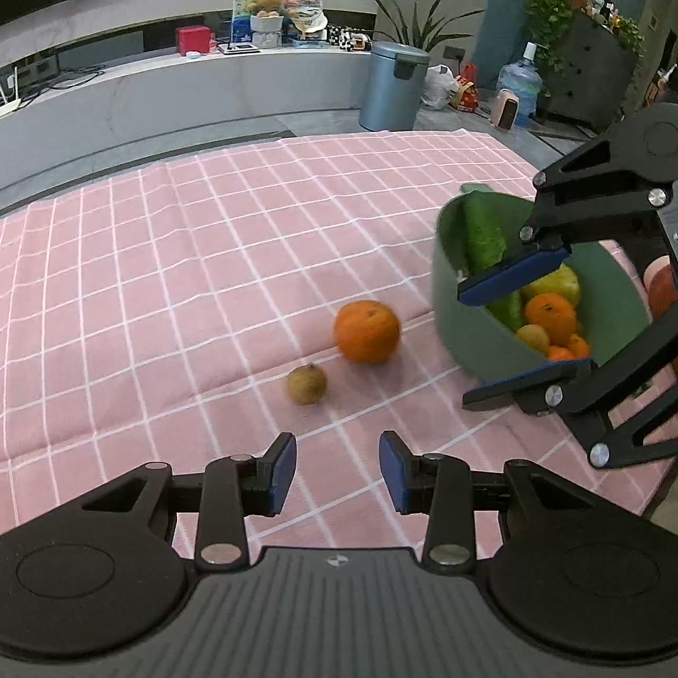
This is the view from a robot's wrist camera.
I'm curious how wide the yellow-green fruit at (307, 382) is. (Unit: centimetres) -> 2.5 cm.
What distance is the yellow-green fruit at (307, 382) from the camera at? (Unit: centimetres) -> 23.6 cm.
